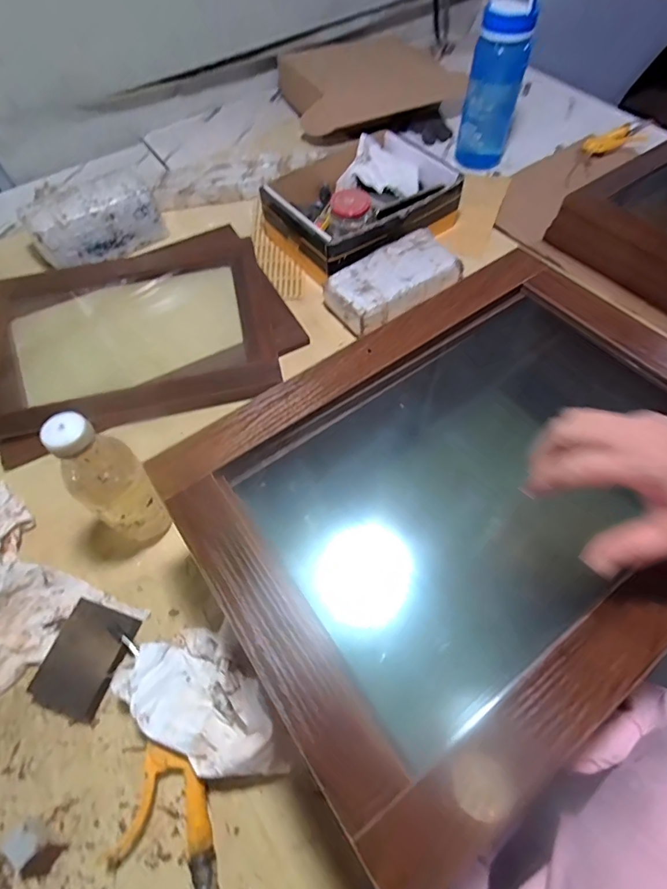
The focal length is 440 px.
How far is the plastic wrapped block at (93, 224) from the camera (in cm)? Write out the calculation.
Endpoints: (28, 232), (157, 206)
Physical span ≈ 24.4 cm
Span in the image = √((157 - 28)² + (232 - 206)²) = 132 px
Distance from the camera = focal length × physical span / span in the image = 440 × 24.4 / 132 = 81.3 cm
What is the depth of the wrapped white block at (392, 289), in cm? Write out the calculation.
Endpoints: (332, 314), (446, 249)
Physical span ≈ 21.8 cm
Span in the image = √((446 - 332)² + (314 - 249)²) = 131 px
Distance from the camera = focal length × physical span / span in the image = 440 × 21.8 / 131 = 73.2 cm
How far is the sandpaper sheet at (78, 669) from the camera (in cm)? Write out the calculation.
Endpoints: (109, 607), (55, 713)
Physical span ≈ 12.6 cm
Span in the image = √((109 - 55)² + (713 - 607)²) = 119 px
Distance from the camera = focal length × physical span / span in the image = 440 × 12.6 / 119 = 46.6 cm
